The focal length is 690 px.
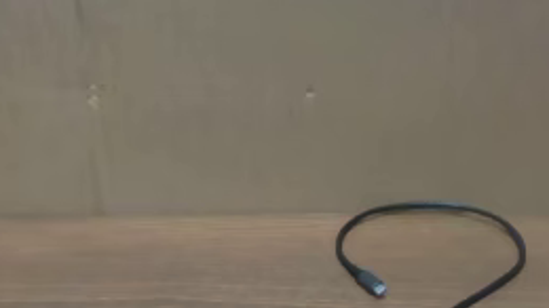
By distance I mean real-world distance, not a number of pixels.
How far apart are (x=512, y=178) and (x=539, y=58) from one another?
104 millimetres

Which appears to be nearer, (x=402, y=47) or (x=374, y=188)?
(x=402, y=47)

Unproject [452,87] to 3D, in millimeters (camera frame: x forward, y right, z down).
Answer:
(599, 148, -54)

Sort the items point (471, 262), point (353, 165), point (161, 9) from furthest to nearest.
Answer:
point (353, 165)
point (161, 9)
point (471, 262)

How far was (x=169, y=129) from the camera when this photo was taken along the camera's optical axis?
0.616 metres

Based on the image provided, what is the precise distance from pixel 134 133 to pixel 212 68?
3.65 inches

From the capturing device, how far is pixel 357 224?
0.611m

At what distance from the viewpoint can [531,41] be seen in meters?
0.586

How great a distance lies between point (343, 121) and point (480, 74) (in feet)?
0.386

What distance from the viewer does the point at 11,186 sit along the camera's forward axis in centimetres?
63.6

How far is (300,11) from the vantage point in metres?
0.583

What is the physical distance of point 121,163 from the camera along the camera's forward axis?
0.626m

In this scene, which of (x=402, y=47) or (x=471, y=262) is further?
(x=402, y=47)

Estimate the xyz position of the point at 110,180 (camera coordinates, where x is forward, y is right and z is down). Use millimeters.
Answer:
(631, -153, 25)

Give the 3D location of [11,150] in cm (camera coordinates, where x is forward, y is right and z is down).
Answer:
(62.4, -24.5, -0.3)

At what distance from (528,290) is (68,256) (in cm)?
36.1

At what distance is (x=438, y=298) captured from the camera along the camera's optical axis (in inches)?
19.32

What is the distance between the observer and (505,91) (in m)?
0.599

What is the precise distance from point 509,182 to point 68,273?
1.274ft

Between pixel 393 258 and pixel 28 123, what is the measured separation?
13.57 inches

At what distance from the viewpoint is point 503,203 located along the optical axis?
0.630 m

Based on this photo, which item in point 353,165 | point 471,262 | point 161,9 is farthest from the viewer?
point 353,165
